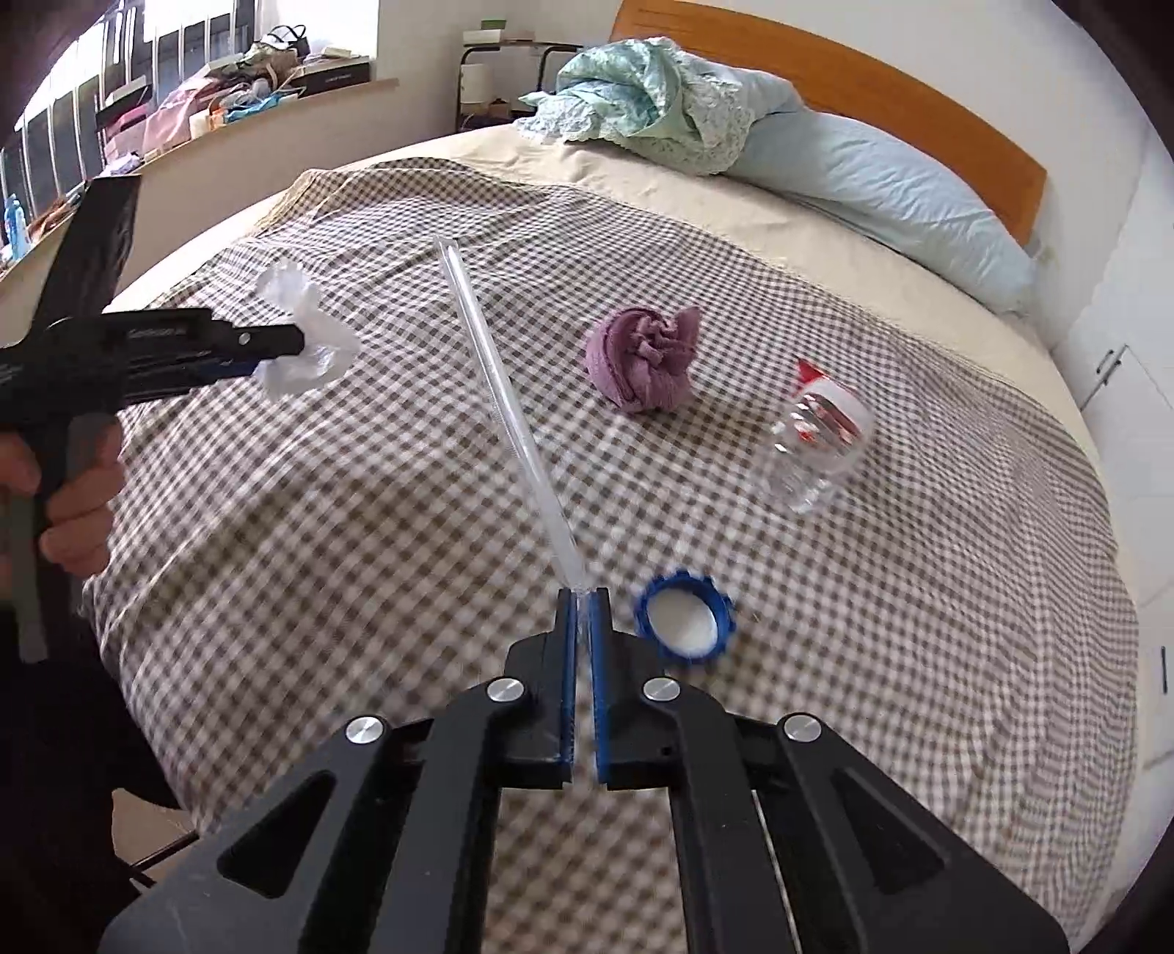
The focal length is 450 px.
The actual distance between the bag at 326,355 and the green lacy blanket at 646,103 is close to 93.8 centimeters.
The camera depth at the purple balled cloth at 644,360 is 29.5 centimeters.
The purple balled cloth at 644,360 measures 7.6 centimeters across.
Between the blue cap at 684,617 and the purple balled cloth at 644,360, the distance is 16.9 centimeters.
Measured from the camera, the blue cap at 684,617 is 22.6 centimeters away.
As for the green lacy blanket at 646,103 and the red label at 819,434, the farther away is the green lacy blanket.
